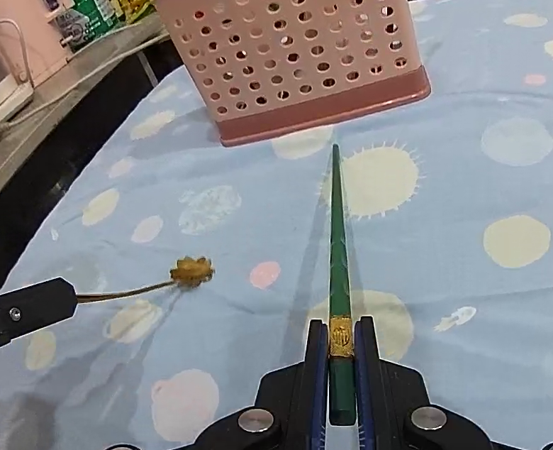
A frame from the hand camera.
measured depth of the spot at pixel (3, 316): 0.15 m
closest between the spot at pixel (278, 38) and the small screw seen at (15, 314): The small screw seen at (15, 314)
